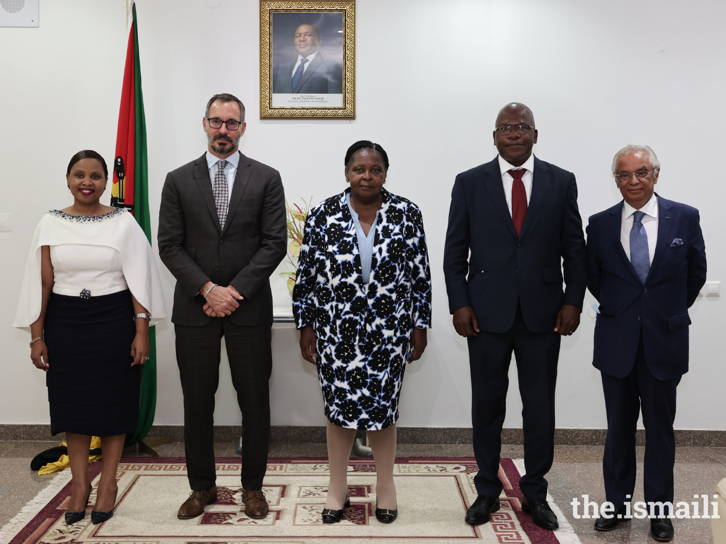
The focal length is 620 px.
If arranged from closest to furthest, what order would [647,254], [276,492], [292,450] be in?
[647,254], [276,492], [292,450]

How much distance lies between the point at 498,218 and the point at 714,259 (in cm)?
216

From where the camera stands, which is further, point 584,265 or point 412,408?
point 412,408

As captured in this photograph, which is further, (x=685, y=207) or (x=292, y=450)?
(x=292, y=450)

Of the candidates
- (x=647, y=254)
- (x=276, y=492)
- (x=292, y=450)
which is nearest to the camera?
(x=647, y=254)

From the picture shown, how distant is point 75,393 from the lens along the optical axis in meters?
2.82

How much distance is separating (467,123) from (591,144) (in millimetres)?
832

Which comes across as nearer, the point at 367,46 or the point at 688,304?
the point at 688,304

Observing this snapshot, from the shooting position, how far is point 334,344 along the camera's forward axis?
2.69 meters

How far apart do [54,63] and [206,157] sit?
188 centimetres

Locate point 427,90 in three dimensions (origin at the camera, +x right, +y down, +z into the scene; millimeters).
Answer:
(424, -1192, 4046)

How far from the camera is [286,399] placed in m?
4.20

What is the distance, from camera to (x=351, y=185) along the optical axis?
2758 millimetres

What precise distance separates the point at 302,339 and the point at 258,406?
42 centimetres

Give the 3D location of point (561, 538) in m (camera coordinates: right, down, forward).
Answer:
(0.88, 1.18, 2.73)

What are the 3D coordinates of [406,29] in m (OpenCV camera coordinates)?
(0.29, -1.58, 4.01)

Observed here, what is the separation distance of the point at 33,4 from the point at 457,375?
3716 mm

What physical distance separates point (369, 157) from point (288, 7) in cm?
187

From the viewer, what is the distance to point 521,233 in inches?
108

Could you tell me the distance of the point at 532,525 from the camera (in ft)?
9.31

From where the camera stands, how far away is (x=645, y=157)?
8.85 feet

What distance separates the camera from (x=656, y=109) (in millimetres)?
4045

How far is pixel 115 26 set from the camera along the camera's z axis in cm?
404
